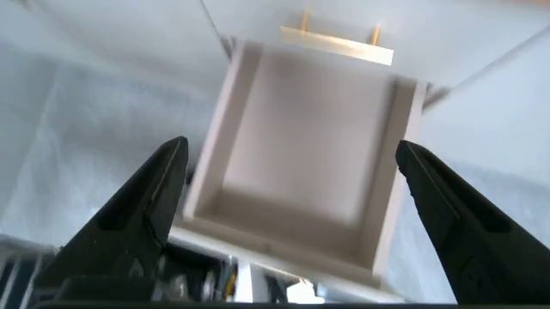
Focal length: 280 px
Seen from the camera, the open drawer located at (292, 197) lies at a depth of 24.5 in.
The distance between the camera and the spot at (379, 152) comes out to 24.0 in.
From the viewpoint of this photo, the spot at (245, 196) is 24.9 in away.
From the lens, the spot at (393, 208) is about 18.7 in away.
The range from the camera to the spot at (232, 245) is 17.7 in.
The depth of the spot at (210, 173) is 21.6 in.
